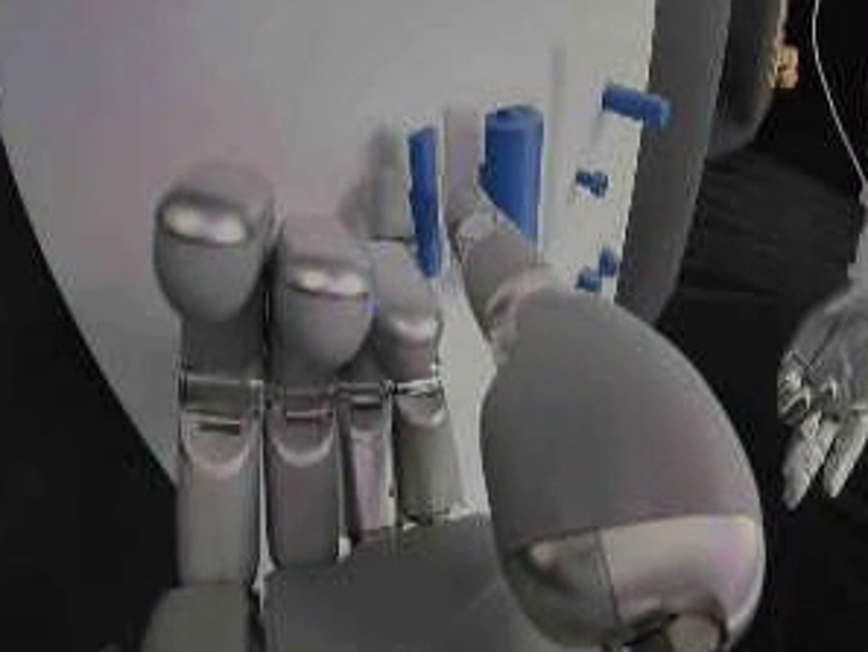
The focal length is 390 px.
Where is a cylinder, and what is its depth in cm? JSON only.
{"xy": [518, 168], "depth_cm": 15.4}
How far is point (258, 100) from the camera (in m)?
0.102
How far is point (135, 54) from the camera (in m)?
0.073
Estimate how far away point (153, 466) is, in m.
0.111
